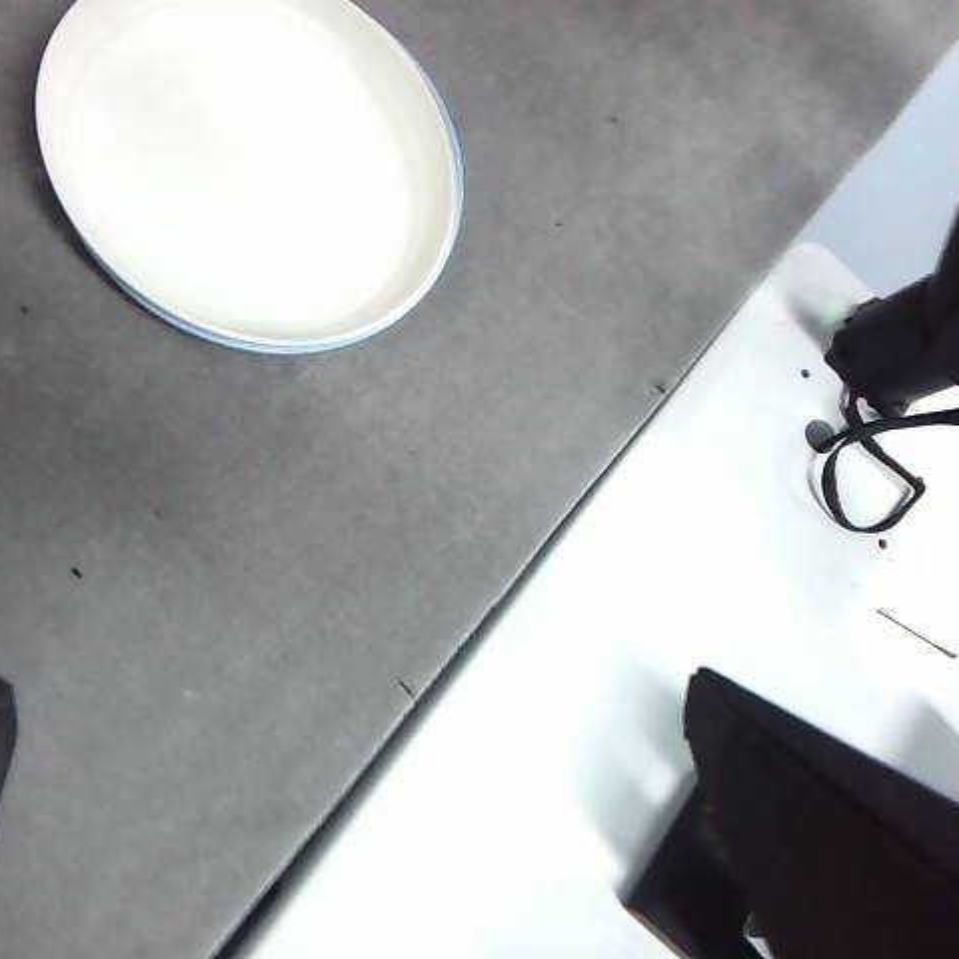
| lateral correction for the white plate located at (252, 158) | 5.2cm to the left |
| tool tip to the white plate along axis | 37.9cm |
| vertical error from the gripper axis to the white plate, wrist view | 6.3cm up |
